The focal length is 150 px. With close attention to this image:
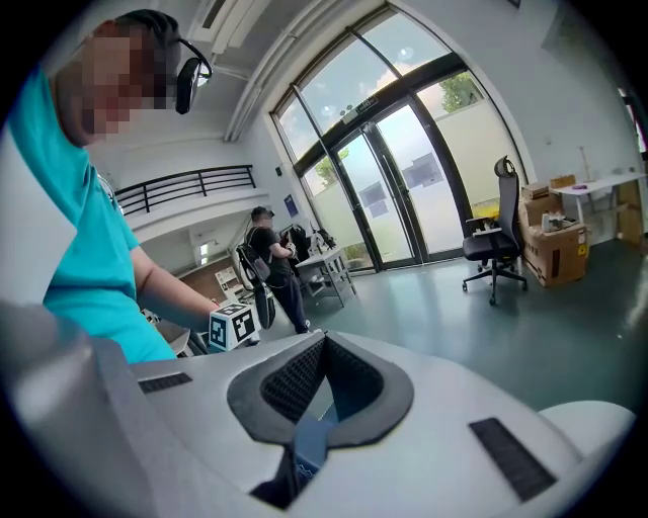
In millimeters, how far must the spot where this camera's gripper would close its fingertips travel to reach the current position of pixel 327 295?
2532

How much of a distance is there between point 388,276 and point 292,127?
382.6 cm

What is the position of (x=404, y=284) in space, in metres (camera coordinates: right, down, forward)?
(1.136, 0.398, 2.010)

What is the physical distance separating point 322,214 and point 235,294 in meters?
6.297

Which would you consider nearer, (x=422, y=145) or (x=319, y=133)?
(x=422, y=145)

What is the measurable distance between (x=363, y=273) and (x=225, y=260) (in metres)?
6.860

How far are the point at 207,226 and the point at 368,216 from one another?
4.090 metres

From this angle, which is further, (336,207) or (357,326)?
(336,207)

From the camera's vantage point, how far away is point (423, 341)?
1.025 metres

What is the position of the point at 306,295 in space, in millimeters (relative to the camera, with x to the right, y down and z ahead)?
(-390, 845, 3228)

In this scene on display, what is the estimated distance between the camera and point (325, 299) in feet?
8.937

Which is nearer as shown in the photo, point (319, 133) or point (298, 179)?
point (319, 133)

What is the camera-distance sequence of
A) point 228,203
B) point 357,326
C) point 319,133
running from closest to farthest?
point 357,326 → point 319,133 → point 228,203

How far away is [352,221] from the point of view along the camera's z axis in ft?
9.408

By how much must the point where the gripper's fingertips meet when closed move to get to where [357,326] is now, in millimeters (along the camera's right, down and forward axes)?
(389, 740, 1529)

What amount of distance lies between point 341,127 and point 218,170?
315.5 centimetres

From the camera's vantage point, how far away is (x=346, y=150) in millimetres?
2375

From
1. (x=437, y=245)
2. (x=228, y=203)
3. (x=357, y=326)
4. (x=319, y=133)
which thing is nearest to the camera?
(x=357, y=326)

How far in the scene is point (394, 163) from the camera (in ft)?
6.544

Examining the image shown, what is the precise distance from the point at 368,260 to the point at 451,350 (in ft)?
7.425

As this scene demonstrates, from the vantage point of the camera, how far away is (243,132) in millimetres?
3423

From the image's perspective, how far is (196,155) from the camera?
111.04 inches

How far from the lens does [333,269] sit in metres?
2.275

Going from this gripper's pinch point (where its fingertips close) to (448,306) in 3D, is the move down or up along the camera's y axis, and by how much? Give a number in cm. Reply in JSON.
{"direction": "down", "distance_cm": 43.0}

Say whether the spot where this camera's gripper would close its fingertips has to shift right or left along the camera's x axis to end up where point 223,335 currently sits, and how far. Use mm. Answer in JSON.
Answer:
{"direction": "left", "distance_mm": 174}

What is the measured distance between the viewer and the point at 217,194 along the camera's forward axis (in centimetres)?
285.3

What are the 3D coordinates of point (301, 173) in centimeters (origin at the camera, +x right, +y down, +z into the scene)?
(-51.3, -185.2, 313.3)
